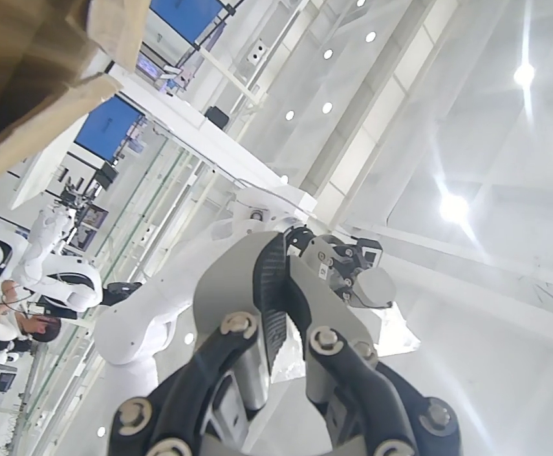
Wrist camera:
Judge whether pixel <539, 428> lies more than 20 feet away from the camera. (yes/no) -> No
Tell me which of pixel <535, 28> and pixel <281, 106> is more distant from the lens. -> Pixel <281, 106>
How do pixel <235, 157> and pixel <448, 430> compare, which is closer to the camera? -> Pixel <448, 430>
